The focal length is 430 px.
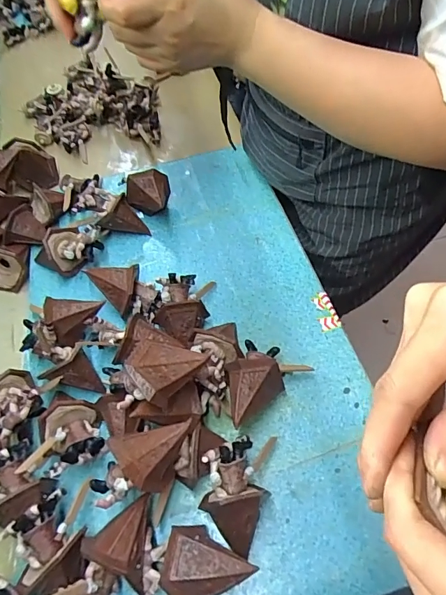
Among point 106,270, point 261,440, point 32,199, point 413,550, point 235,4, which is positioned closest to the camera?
point 413,550

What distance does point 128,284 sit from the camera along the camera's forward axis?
1.650ft

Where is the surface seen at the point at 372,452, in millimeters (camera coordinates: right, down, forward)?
(61, 63, 177)

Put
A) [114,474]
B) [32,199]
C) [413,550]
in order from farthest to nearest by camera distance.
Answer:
[32,199] → [114,474] → [413,550]

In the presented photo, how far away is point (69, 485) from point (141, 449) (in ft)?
0.42

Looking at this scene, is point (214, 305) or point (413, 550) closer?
point (413, 550)

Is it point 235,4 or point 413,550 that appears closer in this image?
point 413,550

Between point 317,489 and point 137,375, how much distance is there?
214 millimetres

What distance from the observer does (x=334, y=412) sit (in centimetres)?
46.7

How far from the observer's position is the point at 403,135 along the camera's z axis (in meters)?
0.36

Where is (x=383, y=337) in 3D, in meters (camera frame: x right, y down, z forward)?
(0.474, 0.117, 1.263)

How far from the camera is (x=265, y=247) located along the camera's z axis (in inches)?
23.02

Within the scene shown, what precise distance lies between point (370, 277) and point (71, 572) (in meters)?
0.52

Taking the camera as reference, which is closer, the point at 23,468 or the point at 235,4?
the point at 235,4

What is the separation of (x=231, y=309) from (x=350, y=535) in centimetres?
26.9

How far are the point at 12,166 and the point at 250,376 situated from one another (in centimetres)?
46.4

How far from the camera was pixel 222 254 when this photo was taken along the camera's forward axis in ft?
1.91

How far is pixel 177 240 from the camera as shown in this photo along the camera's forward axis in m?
0.59

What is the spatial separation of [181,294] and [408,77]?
1.008 feet

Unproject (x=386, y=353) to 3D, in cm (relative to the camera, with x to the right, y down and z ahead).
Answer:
(48.2, 16.5, 126.6)

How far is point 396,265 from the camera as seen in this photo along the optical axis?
647 millimetres

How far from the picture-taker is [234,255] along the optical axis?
1.905 ft

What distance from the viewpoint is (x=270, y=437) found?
0.46m
